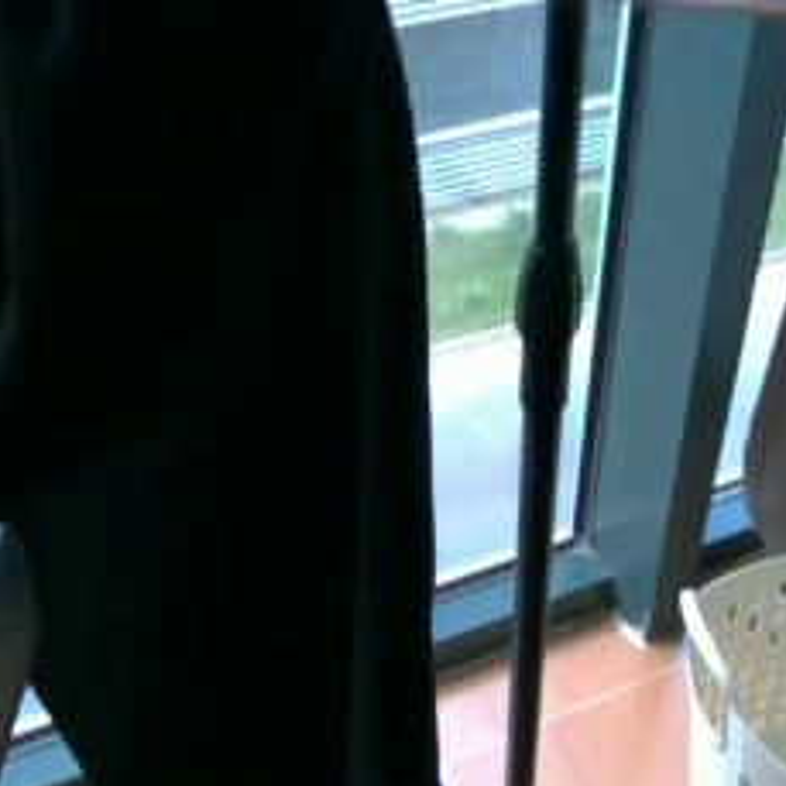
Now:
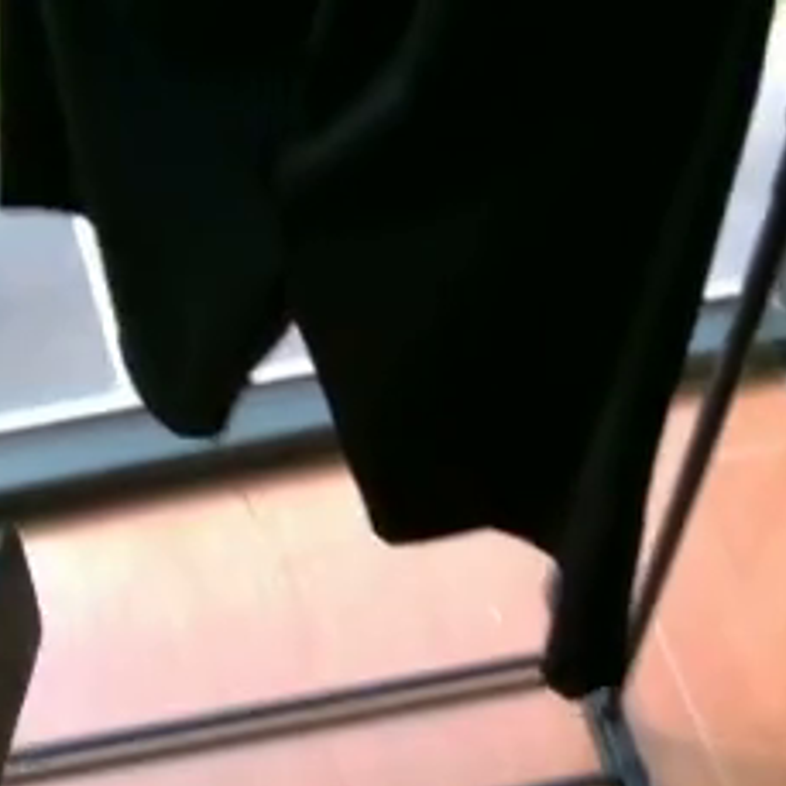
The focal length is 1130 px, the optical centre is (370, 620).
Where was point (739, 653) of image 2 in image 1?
out of view
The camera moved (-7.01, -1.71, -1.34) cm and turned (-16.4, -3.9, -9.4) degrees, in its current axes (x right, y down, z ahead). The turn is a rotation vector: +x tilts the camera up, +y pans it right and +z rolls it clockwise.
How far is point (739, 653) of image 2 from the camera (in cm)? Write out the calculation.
In image 1: out of view, so can't triangulate
Depth by eye ≈ 136.9 cm
